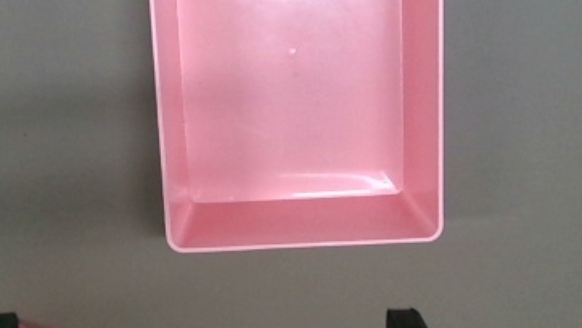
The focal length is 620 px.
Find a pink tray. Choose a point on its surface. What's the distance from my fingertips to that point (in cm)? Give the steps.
Where the fingertips would meet: at (204, 319), depth ≈ 16.4 cm
Pink tray: at (163, 108), depth ≈ 54.6 cm
Ahead = object depth - fingertip depth = 54.6 - 16.4 = 38.2 cm
Right of the fingertips ≈ -6.1 cm
Down from the fingertips ≈ -4.6 cm
Total distance = √(ahead² + right² + down²) = √(38.2² + (-6.1)² + (-4.6)²) = 39.0 cm
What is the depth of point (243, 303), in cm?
66.3
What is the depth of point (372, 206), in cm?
61.3
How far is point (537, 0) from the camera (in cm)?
60.7
